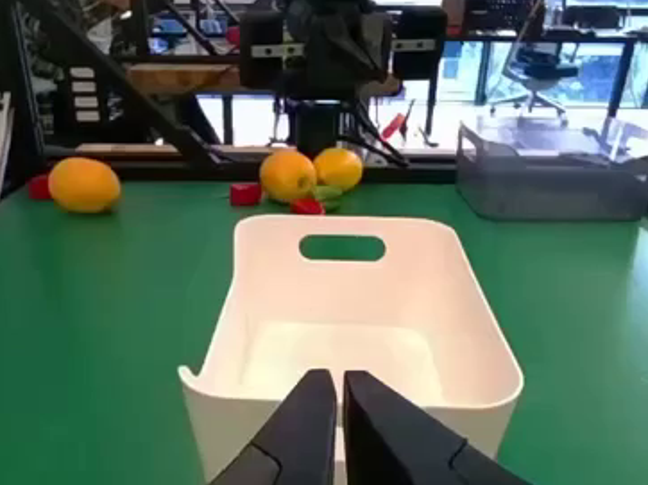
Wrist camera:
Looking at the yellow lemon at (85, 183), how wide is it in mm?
70 millimeters.
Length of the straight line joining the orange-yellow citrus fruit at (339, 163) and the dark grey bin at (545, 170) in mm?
209 millimeters.
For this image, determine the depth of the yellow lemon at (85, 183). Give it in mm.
588 millimeters.
